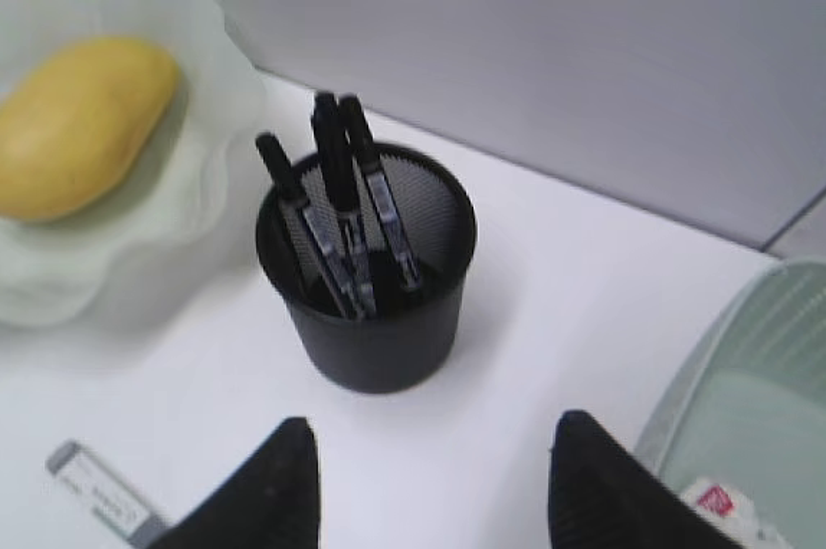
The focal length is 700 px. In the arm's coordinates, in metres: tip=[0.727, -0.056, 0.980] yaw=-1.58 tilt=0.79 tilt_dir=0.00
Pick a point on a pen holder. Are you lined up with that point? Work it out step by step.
Pen holder: pixel (387, 352)
Going straight down, the gripper lands at: (433, 542)
Gap right in the image ≈ -0.018 m
Gap up in the image ≈ 0.068 m
Image right, in the arm's axes = (cos(yaw), sin(yaw)) = (cos(-1.58), sin(-1.58)) = (-0.009, -1.000)
Image up, in the arm's axes = (-sin(yaw), cos(yaw)) = (1.000, -0.009)
Move = gap right · image right + gap up · image up = -0.018 · (-0.009, -1.000) + 0.068 · (1.000, -0.009) = (0.068, 0.017) m
New position = tip + move = (0.727, -0.056) + (0.068, 0.017) = (0.795, -0.039) m
Length of the move = √(0.068² + 0.017²) = 0.070 m
Lined up (within 0.02 m)? 0.070 ≥ 0.02, so no
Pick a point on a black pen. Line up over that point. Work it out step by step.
Black pen: pixel (291, 194)
Going straight down, the gripper lands at: (433, 542)
Gap right in the image ≈ -0.052 m
Gap up in the image ≈ 0.118 m
Image right, in the arm's axes = (cos(yaw), sin(yaw)) = (cos(-1.58), sin(-1.58)) = (-0.009, -1.000)
Image up, in the arm's axes = (-sin(yaw), cos(yaw)) = (1.000, -0.009)
Move = gap right · image right + gap up · image up = -0.052 · (-0.009, -1.000) + 0.118 · (1.000, -0.009) = (0.118, 0.051) m
New position = tip + move = (0.727, -0.056) + (0.118, 0.051) = (0.845, -0.005) m
Length of the move = √(0.118² + 0.051²) = 0.129 m
Already lined up (within 0.02 m)? 0.129 ≥ 0.02, so no
